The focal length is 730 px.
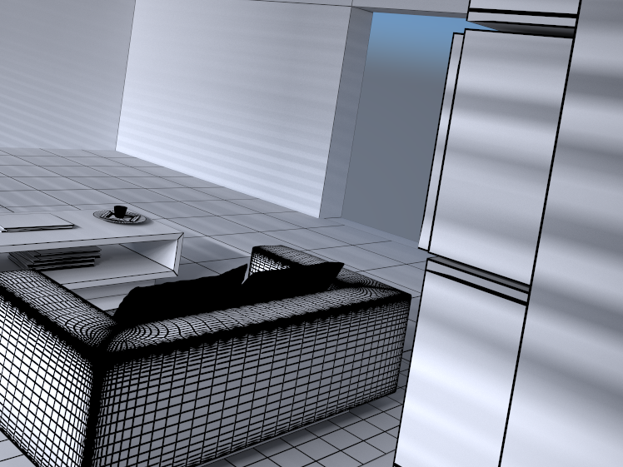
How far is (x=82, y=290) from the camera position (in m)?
4.30

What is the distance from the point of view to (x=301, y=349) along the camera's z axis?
9.75 ft

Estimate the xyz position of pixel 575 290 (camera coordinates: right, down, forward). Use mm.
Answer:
(344, 72, 981)

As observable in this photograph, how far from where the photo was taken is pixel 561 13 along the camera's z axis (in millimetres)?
1144

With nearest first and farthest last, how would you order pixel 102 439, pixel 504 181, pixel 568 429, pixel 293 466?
pixel 568 429
pixel 504 181
pixel 102 439
pixel 293 466

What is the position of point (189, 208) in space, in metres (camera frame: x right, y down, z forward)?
(-1.19, -0.25, 7.22)

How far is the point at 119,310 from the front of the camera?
2.65 meters

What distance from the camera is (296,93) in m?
7.83

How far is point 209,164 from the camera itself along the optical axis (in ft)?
29.1

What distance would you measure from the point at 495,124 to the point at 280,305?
1905 mm

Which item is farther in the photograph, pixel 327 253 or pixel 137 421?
pixel 327 253

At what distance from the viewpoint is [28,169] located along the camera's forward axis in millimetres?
7909

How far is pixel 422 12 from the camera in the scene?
6.86 m

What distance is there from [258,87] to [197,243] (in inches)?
113

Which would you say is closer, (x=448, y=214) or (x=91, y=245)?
(x=448, y=214)

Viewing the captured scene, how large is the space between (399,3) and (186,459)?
5.30 meters

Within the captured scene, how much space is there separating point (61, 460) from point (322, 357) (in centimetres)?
108

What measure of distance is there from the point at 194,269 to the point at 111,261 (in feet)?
2.53

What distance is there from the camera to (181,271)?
5.16 meters

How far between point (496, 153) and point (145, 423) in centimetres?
167

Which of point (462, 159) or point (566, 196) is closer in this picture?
point (566, 196)

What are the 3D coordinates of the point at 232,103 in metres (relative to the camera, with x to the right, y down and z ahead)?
(-0.93, -1.52, 8.53)

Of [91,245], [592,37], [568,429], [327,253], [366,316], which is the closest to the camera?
[592,37]
